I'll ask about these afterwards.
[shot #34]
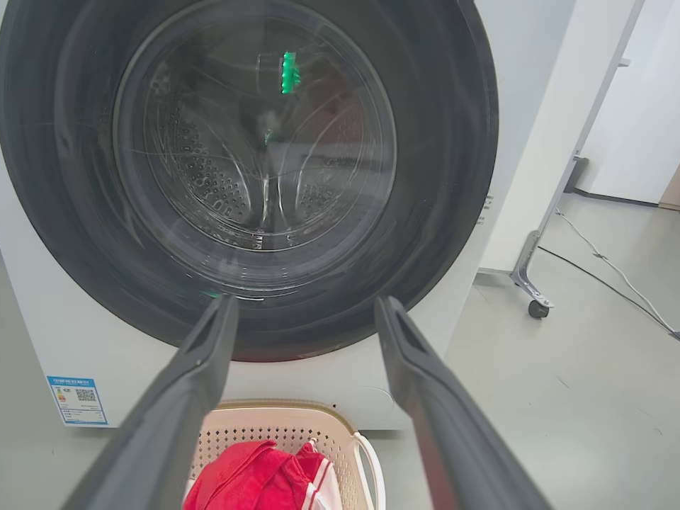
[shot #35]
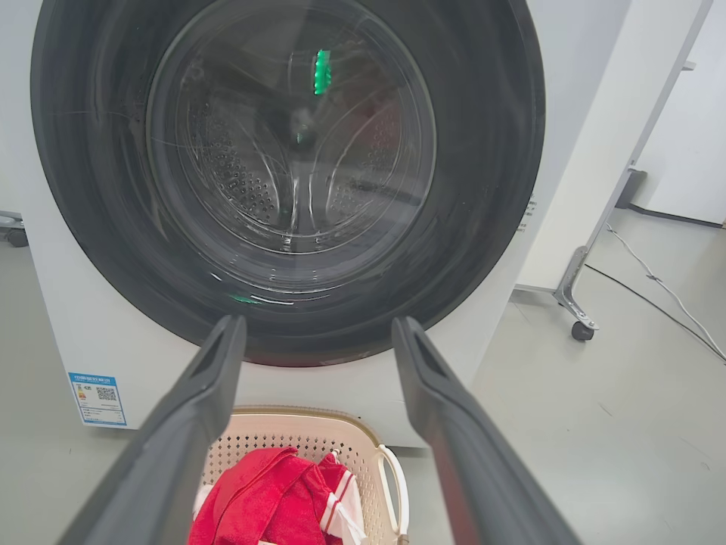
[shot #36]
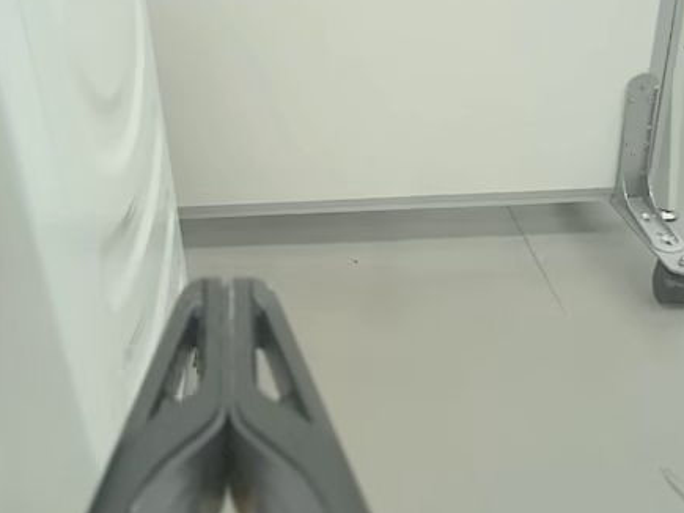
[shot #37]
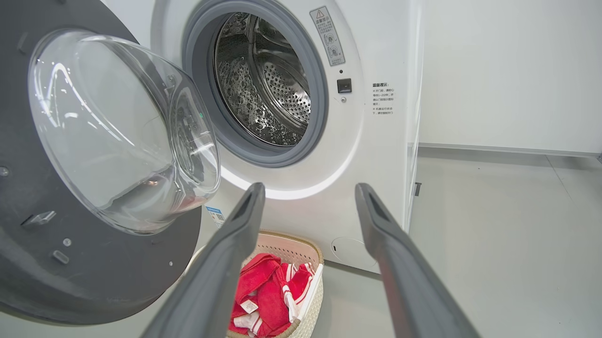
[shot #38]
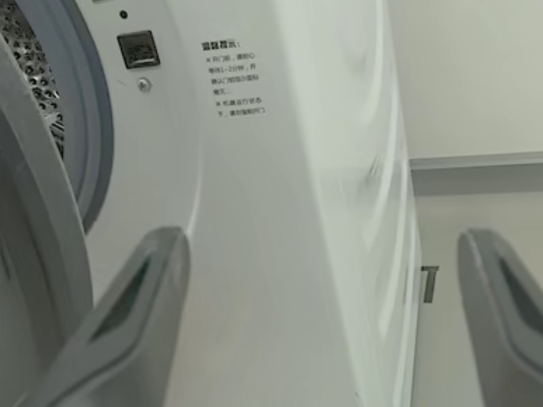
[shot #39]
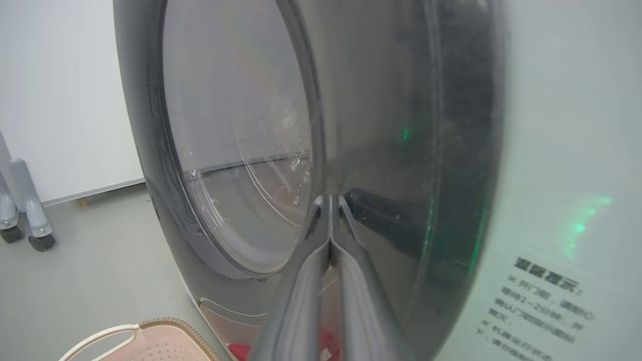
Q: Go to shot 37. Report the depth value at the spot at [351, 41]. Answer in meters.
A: 0.284 meters
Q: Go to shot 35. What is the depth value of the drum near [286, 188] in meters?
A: 0.416 meters
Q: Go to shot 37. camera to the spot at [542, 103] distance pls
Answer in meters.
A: 0.618 meters
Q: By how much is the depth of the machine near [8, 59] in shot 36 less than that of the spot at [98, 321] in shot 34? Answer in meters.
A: 0.093 meters
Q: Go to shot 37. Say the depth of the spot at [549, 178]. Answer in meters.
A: 0.664 meters
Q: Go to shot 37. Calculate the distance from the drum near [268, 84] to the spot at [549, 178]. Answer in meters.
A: 0.913 meters
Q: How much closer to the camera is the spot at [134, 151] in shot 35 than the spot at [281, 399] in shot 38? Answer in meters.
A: 0.124 meters
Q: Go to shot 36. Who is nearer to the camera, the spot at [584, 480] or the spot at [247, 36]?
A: the spot at [584, 480]
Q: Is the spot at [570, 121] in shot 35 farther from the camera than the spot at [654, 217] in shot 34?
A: no
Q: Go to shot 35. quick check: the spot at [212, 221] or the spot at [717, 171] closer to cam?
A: the spot at [212, 221]
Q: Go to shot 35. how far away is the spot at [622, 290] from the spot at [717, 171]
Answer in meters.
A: 2.005 meters
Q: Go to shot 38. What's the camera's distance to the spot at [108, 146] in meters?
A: 0.405 meters
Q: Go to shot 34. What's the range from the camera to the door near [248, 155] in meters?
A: 0.384 meters
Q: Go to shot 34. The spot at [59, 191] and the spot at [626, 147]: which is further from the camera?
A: the spot at [626, 147]
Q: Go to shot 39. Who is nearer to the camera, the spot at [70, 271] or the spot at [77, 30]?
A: the spot at [70, 271]
